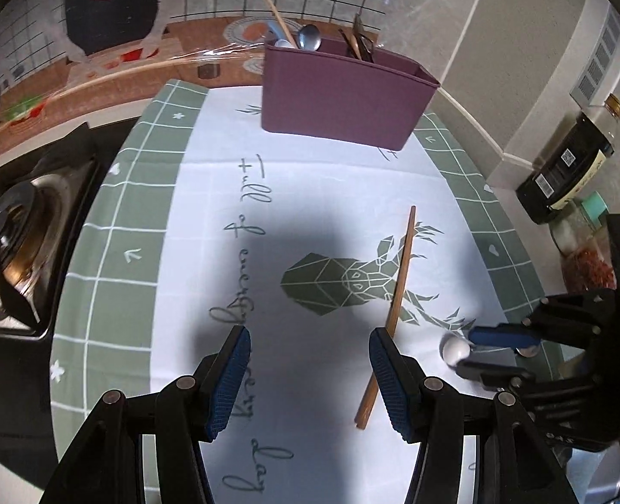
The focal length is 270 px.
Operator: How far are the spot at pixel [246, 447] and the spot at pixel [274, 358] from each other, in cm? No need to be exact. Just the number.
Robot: 6
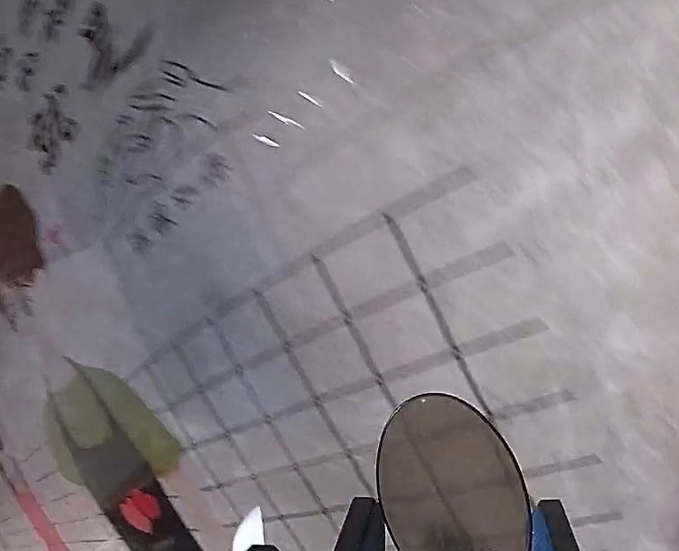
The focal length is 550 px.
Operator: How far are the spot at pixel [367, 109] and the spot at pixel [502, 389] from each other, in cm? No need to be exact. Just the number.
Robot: 12
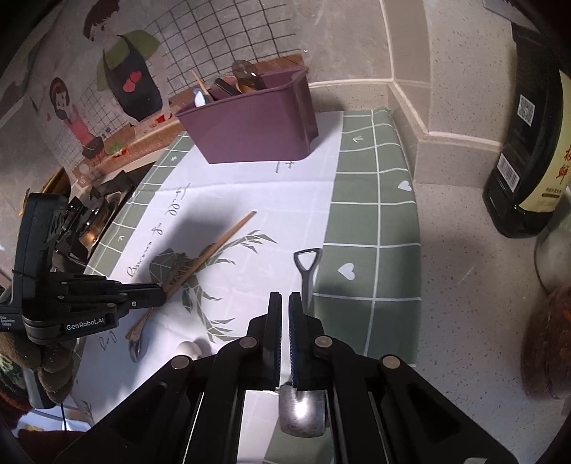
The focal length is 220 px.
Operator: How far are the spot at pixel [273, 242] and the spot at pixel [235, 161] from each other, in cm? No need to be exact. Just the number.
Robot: 17
